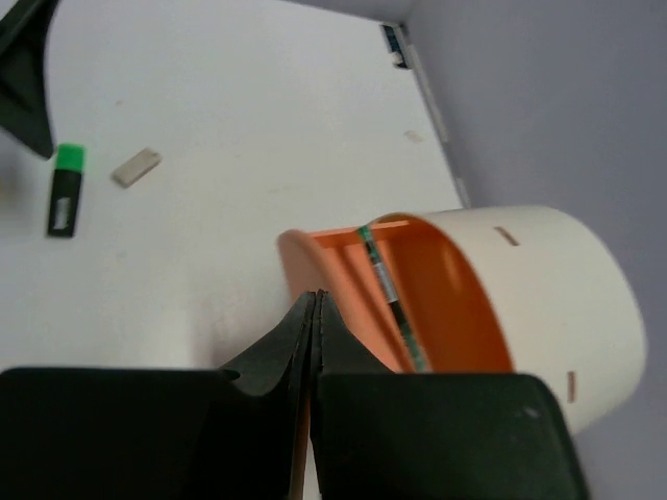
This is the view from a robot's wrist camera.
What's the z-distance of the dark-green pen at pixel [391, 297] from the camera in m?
0.30 m.
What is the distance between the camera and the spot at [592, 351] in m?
0.29 m.
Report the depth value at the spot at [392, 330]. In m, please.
0.31 m.
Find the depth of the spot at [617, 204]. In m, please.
0.49 m.
